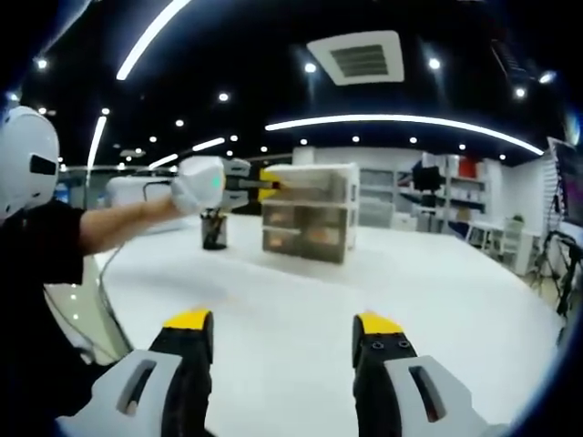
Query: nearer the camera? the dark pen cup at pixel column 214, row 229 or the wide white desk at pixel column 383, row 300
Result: The wide white desk
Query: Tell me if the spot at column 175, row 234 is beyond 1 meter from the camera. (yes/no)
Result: No
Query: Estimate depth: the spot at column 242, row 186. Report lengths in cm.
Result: Around 33.5 centimeters
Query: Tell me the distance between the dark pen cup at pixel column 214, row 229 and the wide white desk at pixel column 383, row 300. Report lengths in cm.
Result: Around 46.5 centimeters
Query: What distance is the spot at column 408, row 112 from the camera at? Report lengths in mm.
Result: Around 2724 millimeters
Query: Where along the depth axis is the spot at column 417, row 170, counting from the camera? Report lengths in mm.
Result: Around 2506 millimeters
